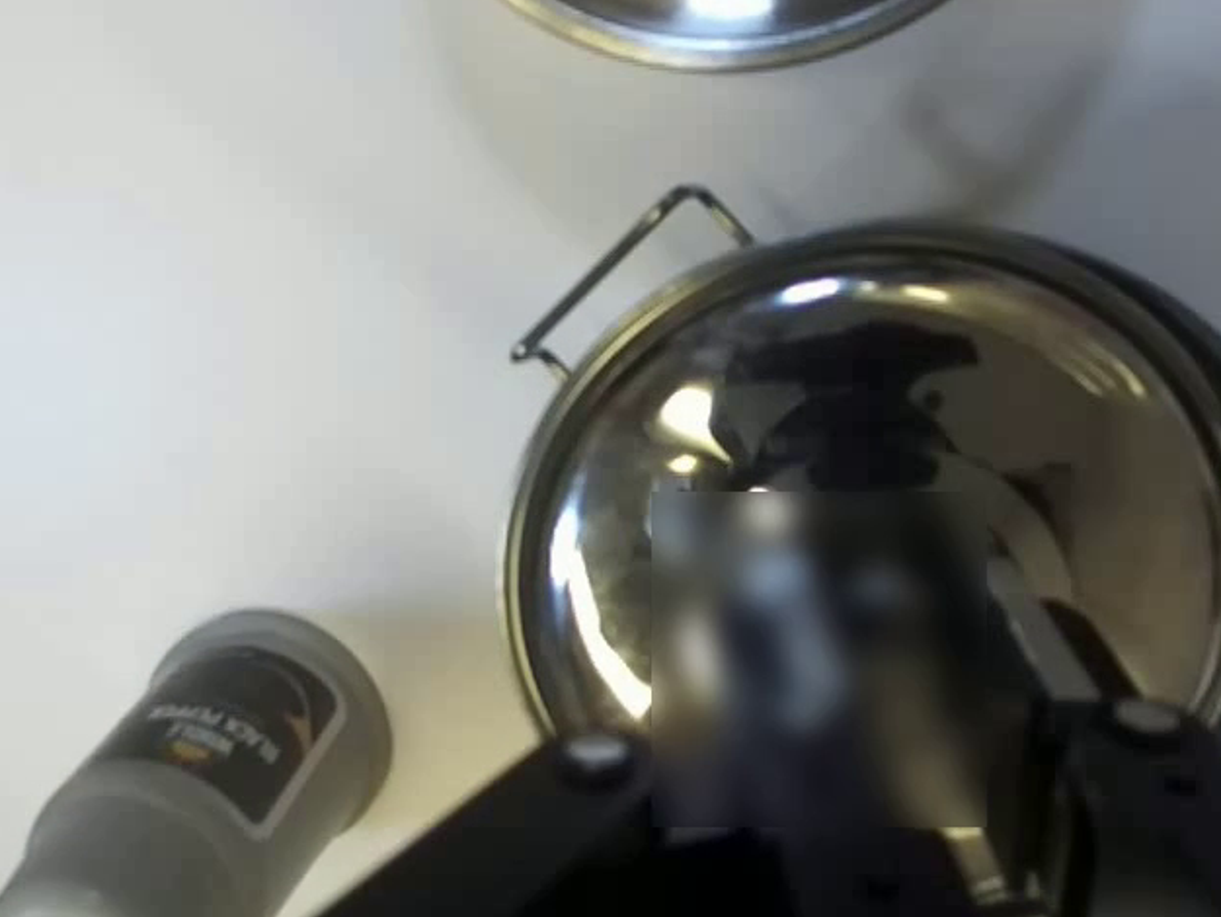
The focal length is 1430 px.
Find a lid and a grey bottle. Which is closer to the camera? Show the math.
Lid: pixel (1048, 395), depth ≈ 17.2 cm
Grey bottle: pixel (240, 765), depth ≈ 22.2 cm
Compare the depths: 17.2 < 22.2
Answer: lid
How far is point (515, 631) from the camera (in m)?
0.187
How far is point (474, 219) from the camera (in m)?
0.226
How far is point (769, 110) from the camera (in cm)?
21.1
